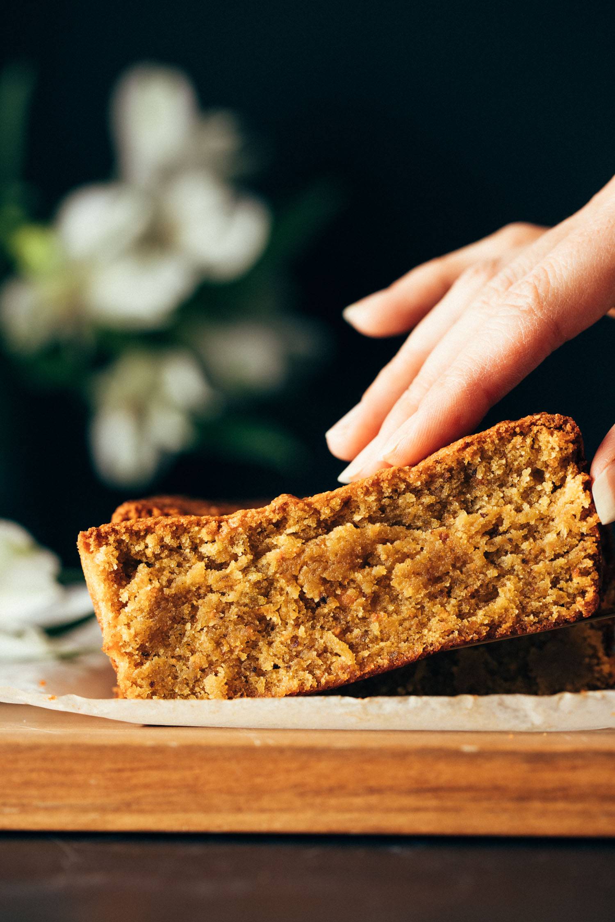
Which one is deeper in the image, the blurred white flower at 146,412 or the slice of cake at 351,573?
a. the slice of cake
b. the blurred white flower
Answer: b.
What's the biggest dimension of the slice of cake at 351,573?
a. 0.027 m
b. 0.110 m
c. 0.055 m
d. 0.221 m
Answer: b.
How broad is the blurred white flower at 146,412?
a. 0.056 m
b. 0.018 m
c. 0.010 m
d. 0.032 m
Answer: a.
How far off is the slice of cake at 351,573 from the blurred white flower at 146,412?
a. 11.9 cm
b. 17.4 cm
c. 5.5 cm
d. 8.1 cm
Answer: b.
